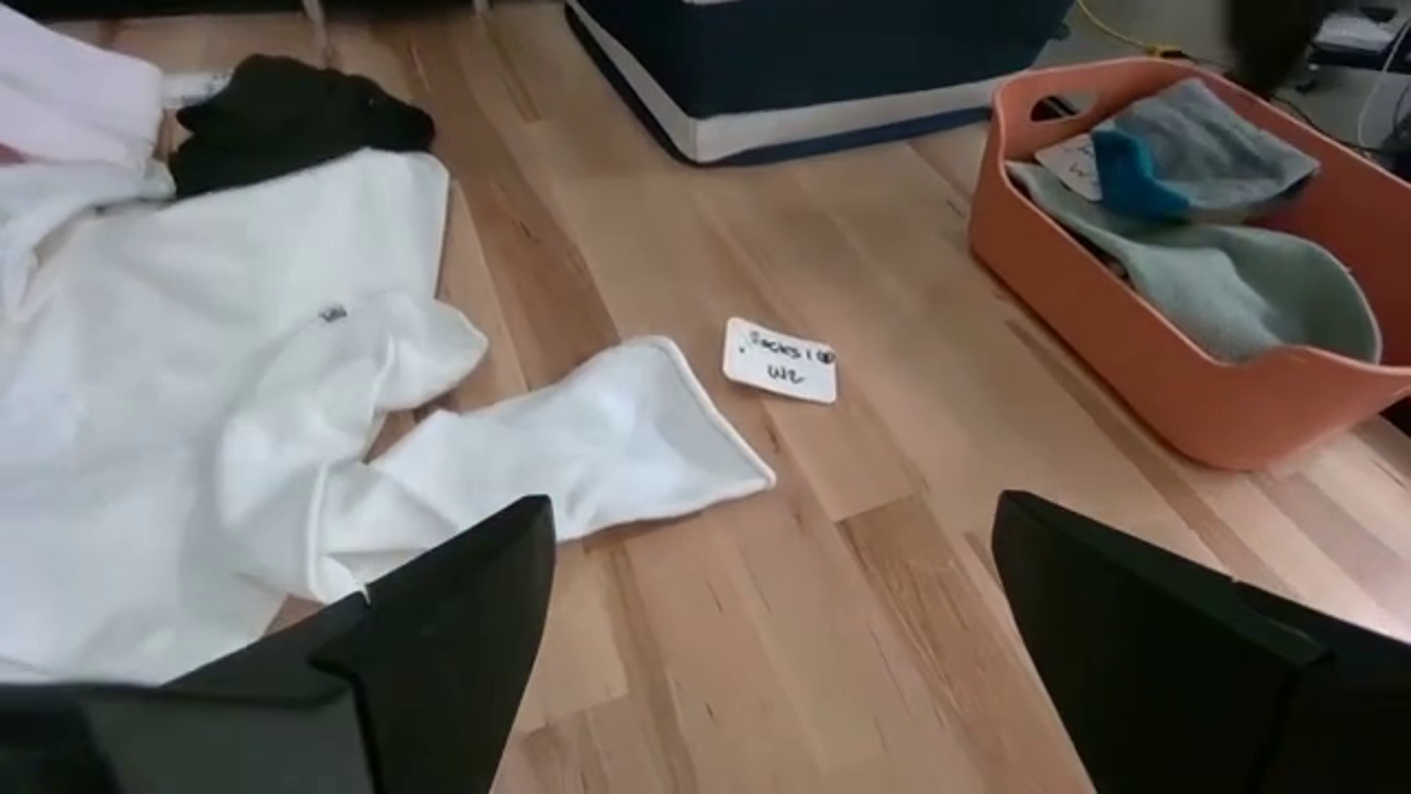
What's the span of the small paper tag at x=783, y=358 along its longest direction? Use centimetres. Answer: ~5.1 centimetres
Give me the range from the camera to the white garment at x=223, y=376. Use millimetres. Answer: ~266 millimetres
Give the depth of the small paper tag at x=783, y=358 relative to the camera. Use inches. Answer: ~12.2 inches
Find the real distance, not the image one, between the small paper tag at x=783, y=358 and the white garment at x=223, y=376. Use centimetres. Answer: ~21.9 centimetres
